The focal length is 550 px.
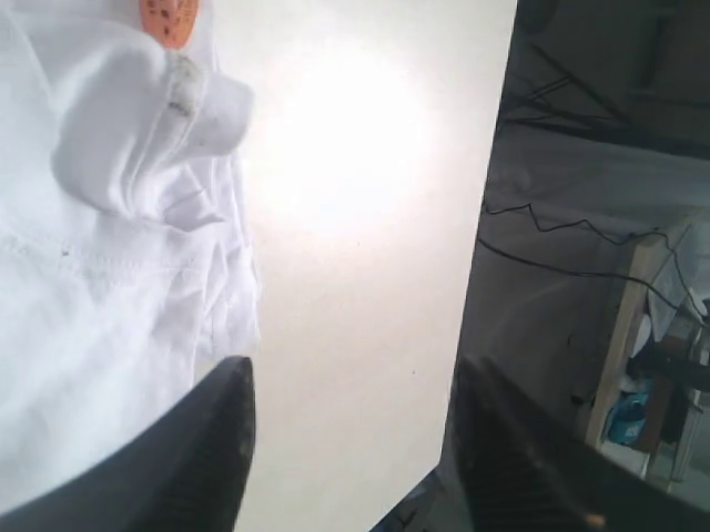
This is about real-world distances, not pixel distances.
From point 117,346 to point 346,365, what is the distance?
6.55 inches

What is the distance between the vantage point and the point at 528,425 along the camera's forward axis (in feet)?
0.29

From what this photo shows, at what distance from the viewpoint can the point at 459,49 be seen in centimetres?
33.9

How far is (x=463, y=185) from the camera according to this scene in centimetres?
39.2

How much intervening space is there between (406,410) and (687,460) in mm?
1185

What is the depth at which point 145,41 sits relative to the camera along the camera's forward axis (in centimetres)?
17.7

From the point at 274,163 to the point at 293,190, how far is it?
0.064ft

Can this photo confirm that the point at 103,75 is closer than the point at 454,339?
Yes

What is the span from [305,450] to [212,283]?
151mm

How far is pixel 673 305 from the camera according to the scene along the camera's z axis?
4.345 ft

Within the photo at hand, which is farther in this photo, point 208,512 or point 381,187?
point 381,187

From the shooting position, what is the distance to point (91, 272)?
184 mm

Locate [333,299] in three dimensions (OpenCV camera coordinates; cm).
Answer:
(-1.1, 3.2, 30.9)

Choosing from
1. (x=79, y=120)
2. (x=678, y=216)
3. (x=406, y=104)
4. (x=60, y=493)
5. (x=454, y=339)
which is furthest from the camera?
(x=678, y=216)

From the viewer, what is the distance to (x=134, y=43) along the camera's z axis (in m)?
0.17

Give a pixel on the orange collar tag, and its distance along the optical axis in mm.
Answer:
(168, 17), 180 mm

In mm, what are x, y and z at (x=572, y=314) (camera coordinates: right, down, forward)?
(552, 177, 1383)

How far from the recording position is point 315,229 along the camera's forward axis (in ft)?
0.92
